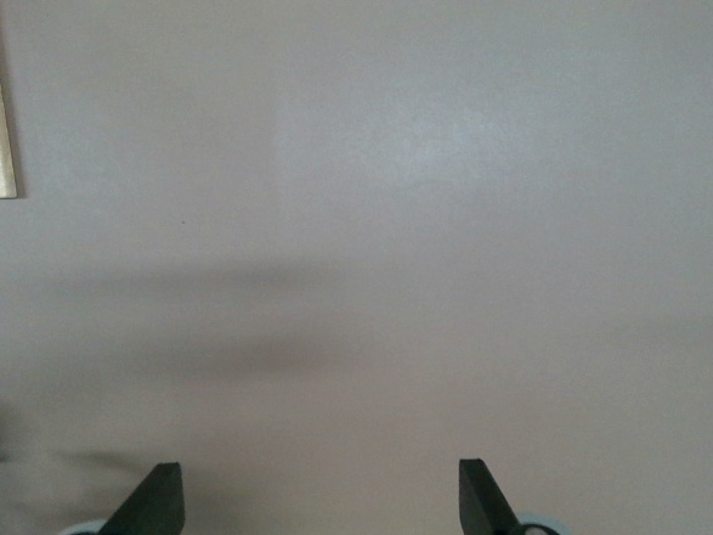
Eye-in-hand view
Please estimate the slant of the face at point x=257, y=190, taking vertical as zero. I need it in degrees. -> ~90°
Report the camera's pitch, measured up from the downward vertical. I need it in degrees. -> ~8°
